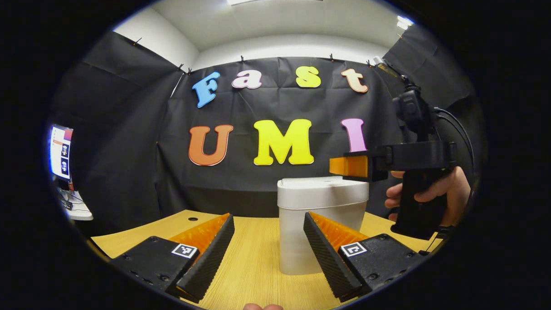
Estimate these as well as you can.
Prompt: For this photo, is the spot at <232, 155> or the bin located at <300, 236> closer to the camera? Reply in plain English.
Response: Out of the spot at <232, 155> and the bin located at <300, 236>, closest to the camera is the bin located at <300, 236>.

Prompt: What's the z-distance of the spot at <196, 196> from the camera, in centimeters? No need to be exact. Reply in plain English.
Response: The spot at <196, 196> appears at a camera distance of 74 centimeters.

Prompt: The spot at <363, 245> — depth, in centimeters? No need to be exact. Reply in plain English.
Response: Looking through the camera, the spot at <363, 245> is about 6 centimeters away.

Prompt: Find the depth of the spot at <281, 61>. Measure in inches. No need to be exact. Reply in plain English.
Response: The distance between the lens and the spot at <281, 61> is 35 inches.

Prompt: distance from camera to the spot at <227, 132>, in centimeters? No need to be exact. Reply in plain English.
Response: The range from the camera to the spot at <227, 132> is 81 centimeters.

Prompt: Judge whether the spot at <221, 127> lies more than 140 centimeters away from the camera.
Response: No

